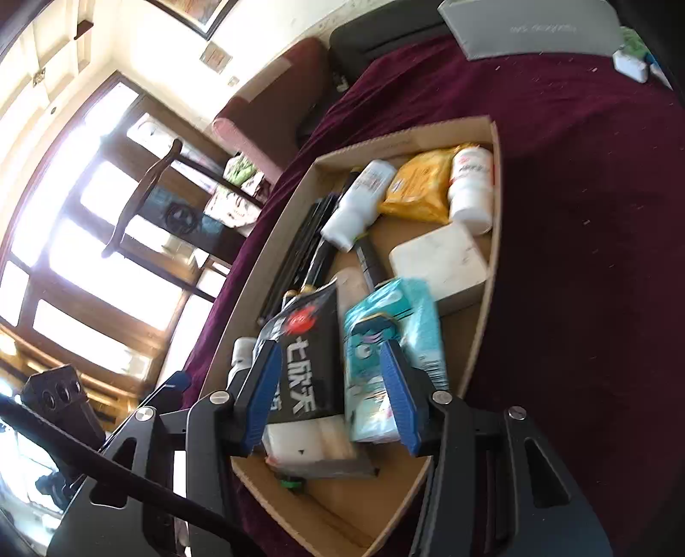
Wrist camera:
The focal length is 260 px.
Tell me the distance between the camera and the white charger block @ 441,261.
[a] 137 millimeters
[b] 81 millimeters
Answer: a
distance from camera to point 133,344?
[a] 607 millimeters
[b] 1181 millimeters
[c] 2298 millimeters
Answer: c
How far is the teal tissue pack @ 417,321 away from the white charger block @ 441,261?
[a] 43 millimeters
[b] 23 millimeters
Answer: a
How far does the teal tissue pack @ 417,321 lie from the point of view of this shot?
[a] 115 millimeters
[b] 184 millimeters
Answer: a
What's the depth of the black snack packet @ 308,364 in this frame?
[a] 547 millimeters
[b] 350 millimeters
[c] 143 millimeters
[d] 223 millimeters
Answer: c
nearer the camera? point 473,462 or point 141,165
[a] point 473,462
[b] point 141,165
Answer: a
